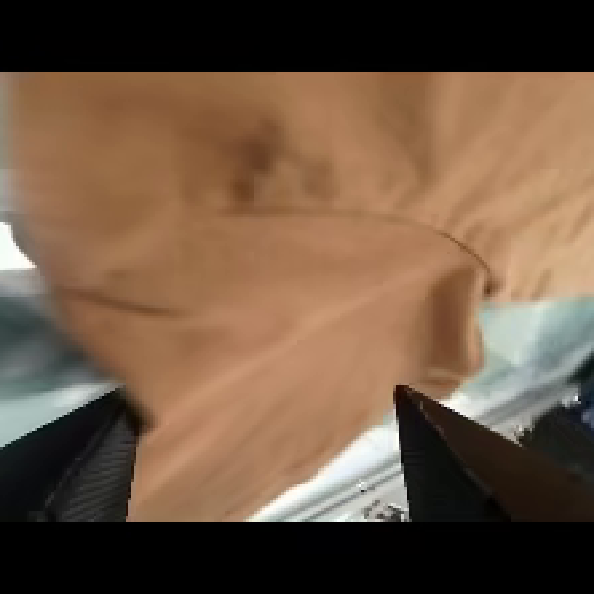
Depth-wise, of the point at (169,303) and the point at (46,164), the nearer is the point at (46,164).
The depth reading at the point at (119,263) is fifteen centimetres.
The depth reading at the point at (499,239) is twenty-nine centimetres.
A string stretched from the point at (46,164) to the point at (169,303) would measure six centimetres.
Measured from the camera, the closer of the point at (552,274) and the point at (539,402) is the point at (552,274).
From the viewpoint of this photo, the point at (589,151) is thirty centimetres away.
